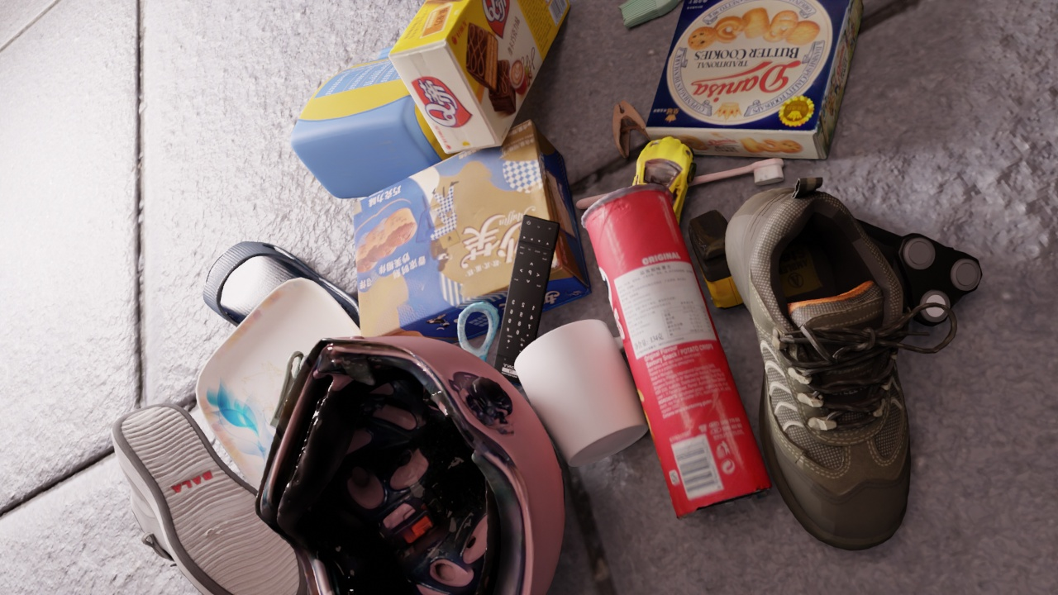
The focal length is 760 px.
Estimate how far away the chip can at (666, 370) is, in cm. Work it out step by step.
Edges: (621, 190), (725, 502)
Physical size across the view ≈ 23.8 cm
Size in pixels = sqrt((725 - 621)^2 + (502 - 190)^2) = 329 px
Distance = focal length * physical size / size in pixels = 760 * 23.8 / 329 = 55.0 cm
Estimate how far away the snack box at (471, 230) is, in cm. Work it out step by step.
Edges: (356, 273), (574, 203)
Physical size across the view ≈ 21.1 cm
Size in pixels = sqrt((574 - 356)^2 + (273 - 203)^2) = 229 px
Distance = focal length * physical size / size in pixels = 760 * 21.1 / 229 = 70.0 cm
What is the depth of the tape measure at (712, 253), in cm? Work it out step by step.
Edges: (705, 212), (722, 308)
Physical size across the view ≈ 7.4 cm
Size in pixels = sqrt((722 - 705)^2 + (308 - 212)^2) = 97 px
Distance = focal length * physical size / size in pixels = 760 * 7.4 / 97 = 58.0 cm
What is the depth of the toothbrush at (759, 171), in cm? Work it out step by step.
Edges: (578, 209), (783, 168)
Physical size across the view ≈ 17.8 cm
Size in pixels = sqrt((783 - 578)^2 + (209 - 168)^2) = 209 px
Distance = focal length * physical size / size in pixels = 760 * 17.8 / 209 = 64.7 cm
